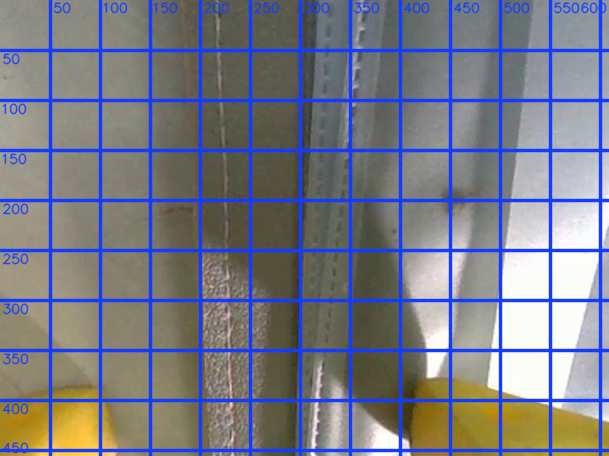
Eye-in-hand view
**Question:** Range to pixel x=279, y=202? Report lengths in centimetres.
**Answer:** 7.9 cm

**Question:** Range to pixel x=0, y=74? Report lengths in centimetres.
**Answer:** 7.0 cm

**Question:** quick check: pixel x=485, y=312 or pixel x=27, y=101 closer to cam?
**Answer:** pixel x=27, y=101

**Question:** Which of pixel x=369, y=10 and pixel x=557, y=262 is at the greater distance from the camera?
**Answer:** pixel x=557, y=262

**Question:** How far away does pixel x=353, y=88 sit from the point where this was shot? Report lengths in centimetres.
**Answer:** 7.4 cm

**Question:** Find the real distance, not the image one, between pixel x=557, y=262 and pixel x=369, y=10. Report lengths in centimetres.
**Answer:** 4.5 cm

